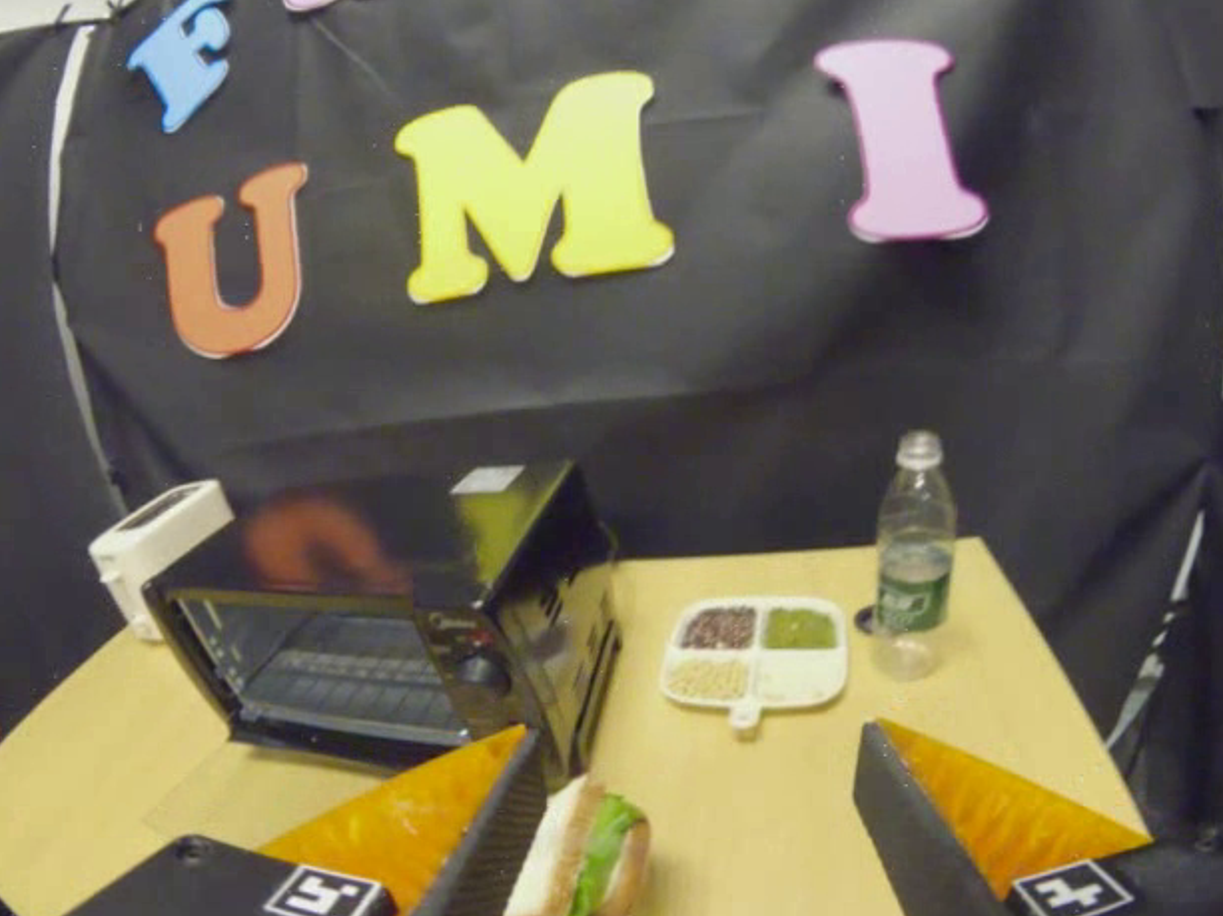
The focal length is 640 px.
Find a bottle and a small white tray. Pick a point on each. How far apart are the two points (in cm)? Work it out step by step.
Bottle: pixel (912, 603), depth ≈ 49.1 cm
Small white tray: pixel (789, 677), depth ≈ 51.2 cm
Gap in the image plane ≈ 12.3 cm
Depth gap = 51.2 - 49.1 = 2.1 cm
Total distance = √(gap in the image plane² + depth gap²) = √(12.3² + 2.1²) = 12.5 cm
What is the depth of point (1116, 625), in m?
0.842
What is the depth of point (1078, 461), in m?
0.750
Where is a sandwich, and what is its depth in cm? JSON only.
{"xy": [575, 893], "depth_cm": 24.7}
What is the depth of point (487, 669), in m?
0.345
